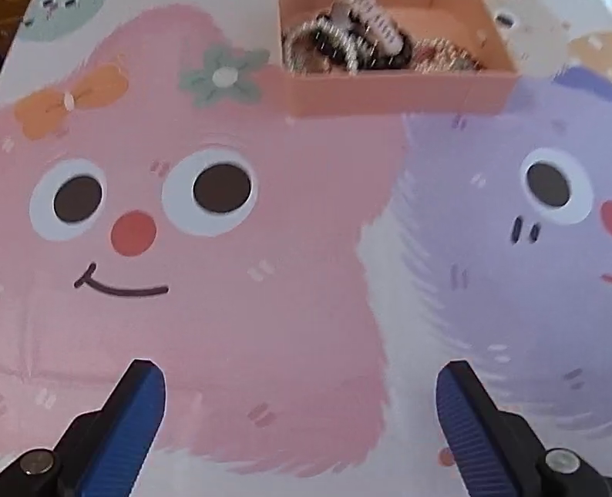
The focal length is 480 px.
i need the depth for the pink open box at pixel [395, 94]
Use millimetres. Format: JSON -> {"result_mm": 334}
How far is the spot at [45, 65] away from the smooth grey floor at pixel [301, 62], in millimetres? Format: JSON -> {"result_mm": null}
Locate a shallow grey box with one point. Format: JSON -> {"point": null}
